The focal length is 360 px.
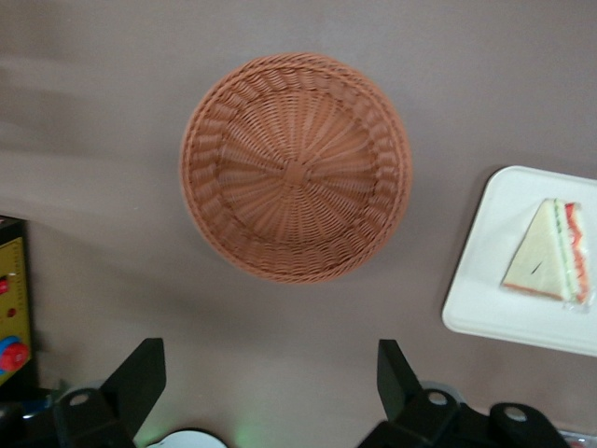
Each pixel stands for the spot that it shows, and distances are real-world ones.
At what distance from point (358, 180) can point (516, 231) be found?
0.24 m

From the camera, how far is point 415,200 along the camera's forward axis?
51.4 centimetres

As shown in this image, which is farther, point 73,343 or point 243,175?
point 73,343

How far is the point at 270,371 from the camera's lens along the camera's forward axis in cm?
62.5

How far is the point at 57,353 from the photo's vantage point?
2.091 ft

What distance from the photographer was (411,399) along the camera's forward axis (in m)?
0.11

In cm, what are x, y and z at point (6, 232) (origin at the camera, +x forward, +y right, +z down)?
(52.4, -42.9, 0.6)

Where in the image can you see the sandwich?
(546,257)

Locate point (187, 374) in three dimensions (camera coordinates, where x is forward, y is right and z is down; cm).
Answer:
(63.8, -20.0, 25.8)

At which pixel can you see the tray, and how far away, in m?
(485, 309), 0.562 m

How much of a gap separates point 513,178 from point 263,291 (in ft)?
1.31

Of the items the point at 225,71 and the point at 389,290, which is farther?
the point at 389,290

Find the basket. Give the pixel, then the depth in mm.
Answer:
(297, 168), 495 mm

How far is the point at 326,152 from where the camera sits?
485 millimetres

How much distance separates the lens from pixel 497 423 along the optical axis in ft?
0.30

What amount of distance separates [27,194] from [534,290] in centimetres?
78.2

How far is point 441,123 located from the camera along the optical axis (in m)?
0.48

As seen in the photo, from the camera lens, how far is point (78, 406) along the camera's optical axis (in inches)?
3.95

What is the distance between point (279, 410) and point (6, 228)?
0.53 metres

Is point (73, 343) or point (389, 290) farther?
point (73, 343)
